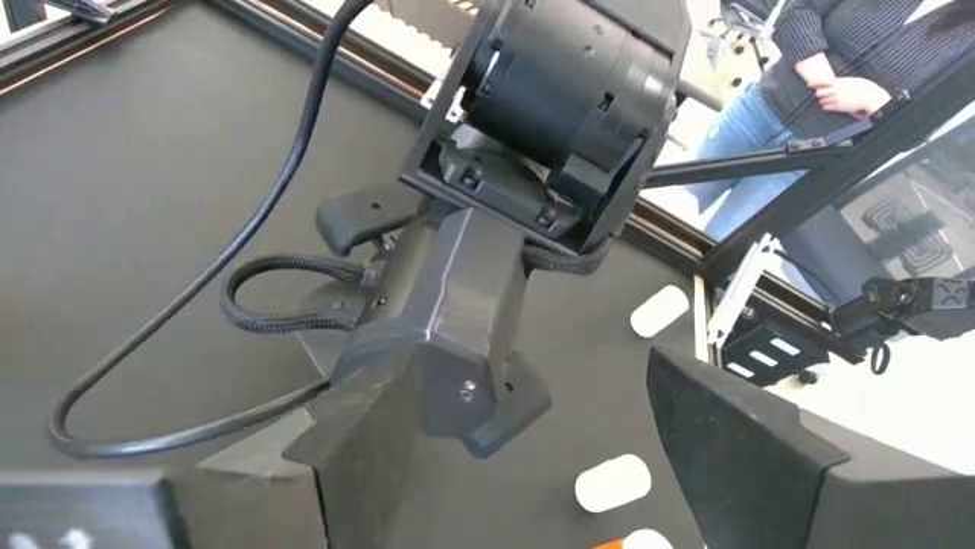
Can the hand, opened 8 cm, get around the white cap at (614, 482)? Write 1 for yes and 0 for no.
1
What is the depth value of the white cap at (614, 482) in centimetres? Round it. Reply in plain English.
From the lens, the white cap at (614, 482) is about 38 cm away.
